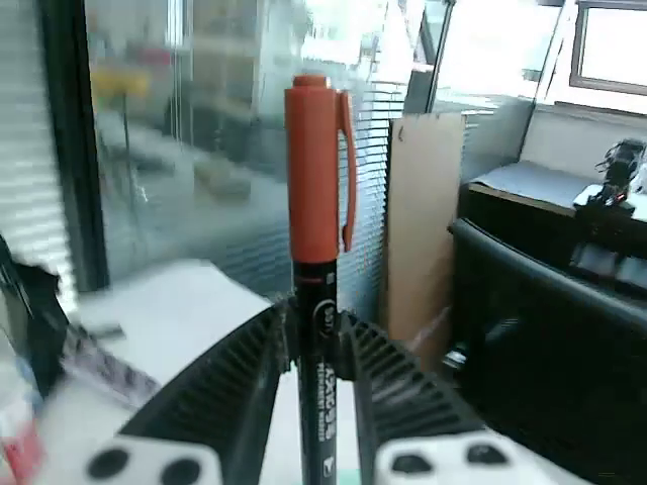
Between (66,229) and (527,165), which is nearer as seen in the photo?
(66,229)

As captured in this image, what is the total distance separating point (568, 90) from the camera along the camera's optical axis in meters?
1.71

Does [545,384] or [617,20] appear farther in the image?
[617,20]

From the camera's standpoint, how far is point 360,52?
1.00 metres

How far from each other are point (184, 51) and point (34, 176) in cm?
28.6

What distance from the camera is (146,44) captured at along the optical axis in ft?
2.17

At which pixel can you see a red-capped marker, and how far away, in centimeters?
(318, 181), 10.8 centimeters

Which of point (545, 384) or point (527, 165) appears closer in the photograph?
point (545, 384)

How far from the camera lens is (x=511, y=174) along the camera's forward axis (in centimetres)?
163.5

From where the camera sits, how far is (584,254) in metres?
1.12

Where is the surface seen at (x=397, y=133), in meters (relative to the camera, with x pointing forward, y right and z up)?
(1.092, 0.156, 0.261)

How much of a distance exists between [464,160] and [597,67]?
0.64 m

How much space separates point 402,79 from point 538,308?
783 mm

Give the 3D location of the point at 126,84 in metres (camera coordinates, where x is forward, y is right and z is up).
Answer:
(0.663, -0.298, 0.230)

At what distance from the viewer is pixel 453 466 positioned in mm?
76

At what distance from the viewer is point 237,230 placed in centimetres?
92.4

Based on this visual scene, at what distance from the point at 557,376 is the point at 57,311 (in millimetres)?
609

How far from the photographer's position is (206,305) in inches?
28.82
